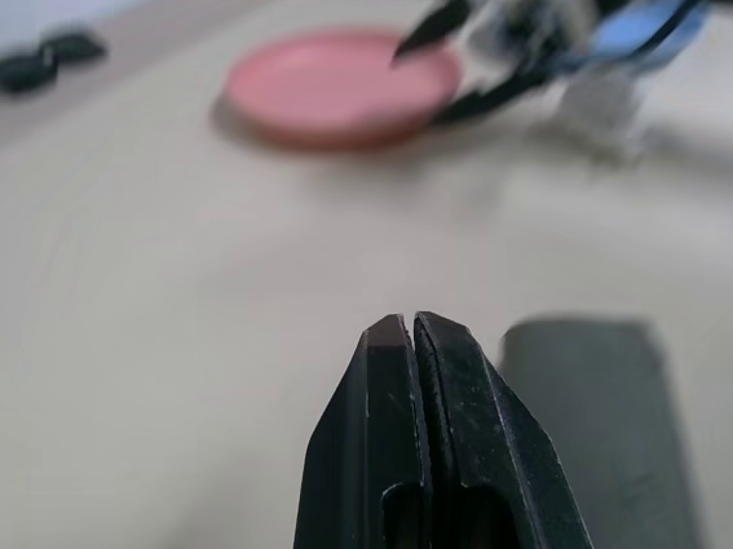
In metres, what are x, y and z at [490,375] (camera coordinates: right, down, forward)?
(0.018, 0.014, 0.072)

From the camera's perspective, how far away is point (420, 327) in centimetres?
8.3

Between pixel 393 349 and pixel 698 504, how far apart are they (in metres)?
0.158

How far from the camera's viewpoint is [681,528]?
16.3cm

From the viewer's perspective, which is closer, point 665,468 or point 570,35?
point 665,468

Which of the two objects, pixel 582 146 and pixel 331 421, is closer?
pixel 331 421

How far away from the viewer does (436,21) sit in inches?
13.17

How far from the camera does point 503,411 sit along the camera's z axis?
67mm

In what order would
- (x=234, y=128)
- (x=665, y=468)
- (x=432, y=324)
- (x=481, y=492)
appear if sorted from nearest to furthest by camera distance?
1. (x=481, y=492)
2. (x=432, y=324)
3. (x=665, y=468)
4. (x=234, y=128)

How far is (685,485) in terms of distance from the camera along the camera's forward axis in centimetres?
17.5

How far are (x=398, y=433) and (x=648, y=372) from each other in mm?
185

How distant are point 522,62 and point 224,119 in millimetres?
230

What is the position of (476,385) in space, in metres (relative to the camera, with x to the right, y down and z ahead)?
(0.015, 0.015, 0.070)

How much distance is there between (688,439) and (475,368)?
163mm

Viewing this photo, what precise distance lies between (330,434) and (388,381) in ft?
0.035

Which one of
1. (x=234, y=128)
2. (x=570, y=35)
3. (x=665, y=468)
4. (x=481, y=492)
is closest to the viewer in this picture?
(x=481, y=492)

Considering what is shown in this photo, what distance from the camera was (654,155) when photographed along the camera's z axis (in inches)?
13.33

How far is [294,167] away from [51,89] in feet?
1.026

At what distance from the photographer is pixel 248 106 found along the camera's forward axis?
1.355 feet

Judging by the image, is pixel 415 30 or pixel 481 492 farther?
pixel 415 30

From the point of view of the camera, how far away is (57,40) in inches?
20.01

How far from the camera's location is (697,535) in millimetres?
162

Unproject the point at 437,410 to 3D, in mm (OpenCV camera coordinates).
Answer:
(9, 18, 66)
